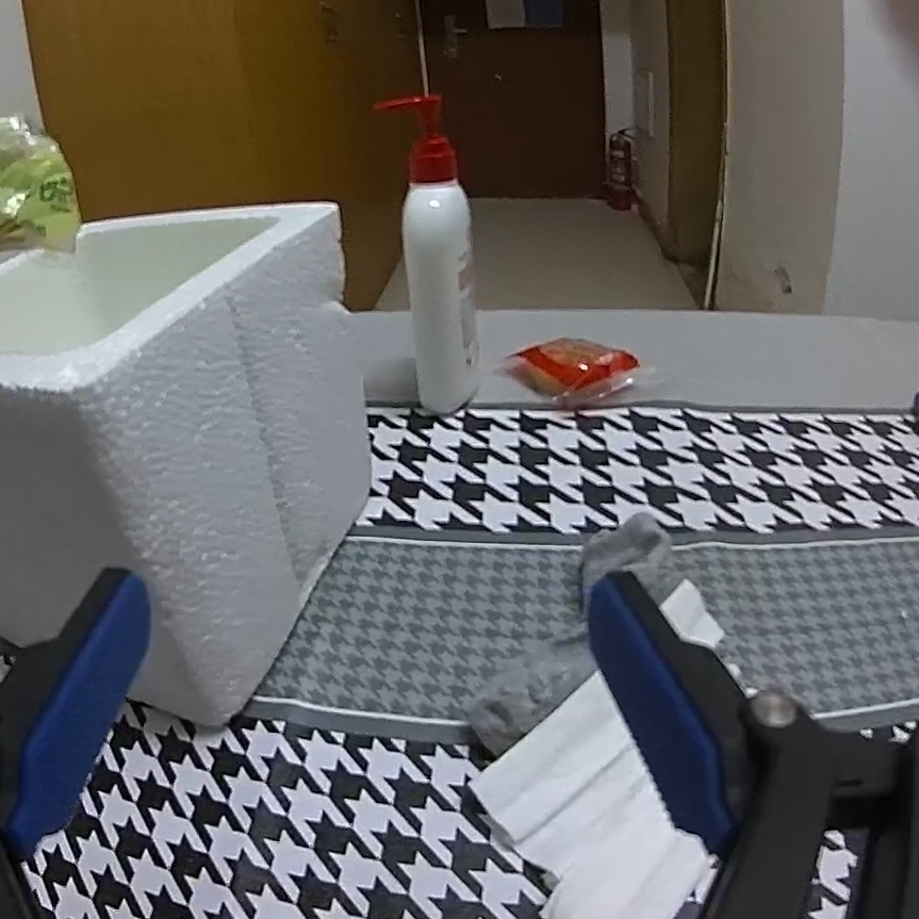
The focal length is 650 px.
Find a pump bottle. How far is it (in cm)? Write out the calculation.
Location: (441, 316)
Opposite edges: (403, 259), (470, 250)
Apparent span = √((470 − 403)² + (259 − 250)²) = 68 px
Physical span ≈ 4.1 cm
Distance from the camera = focal length × physical span ÷ apparent span = 650 × 4.1 ÷ 68 = 39.2 cm
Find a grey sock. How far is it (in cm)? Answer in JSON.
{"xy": [538, 693], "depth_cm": 20.3}
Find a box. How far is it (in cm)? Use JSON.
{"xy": [153, 465], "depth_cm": 18.3}
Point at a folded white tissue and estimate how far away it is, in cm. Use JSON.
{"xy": [601, 827], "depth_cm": 17.6}
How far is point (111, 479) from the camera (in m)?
0.170
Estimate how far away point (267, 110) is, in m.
1.458
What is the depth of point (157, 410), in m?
0.182
